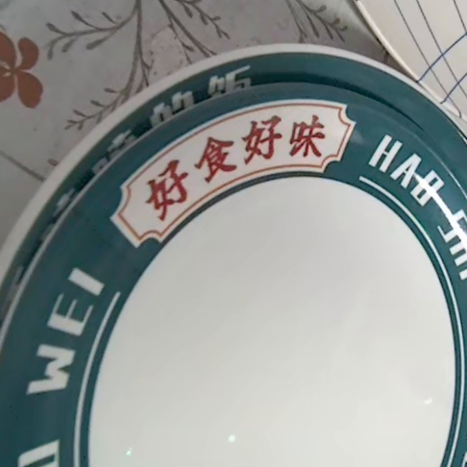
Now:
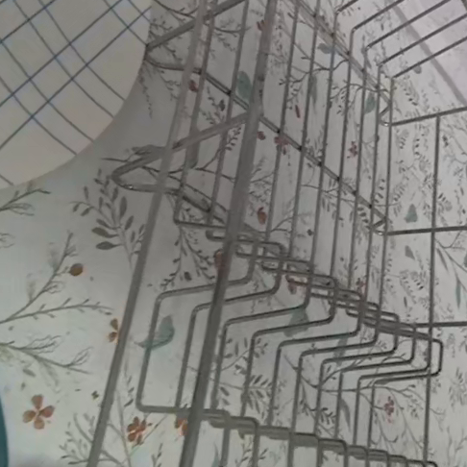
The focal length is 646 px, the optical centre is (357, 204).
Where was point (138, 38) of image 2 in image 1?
out of view
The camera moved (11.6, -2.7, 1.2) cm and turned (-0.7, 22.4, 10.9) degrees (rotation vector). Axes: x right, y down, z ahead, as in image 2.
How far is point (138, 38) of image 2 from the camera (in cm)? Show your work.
In image 1: out of view, so can't triangulate
Depth ≈ 36.1 cm
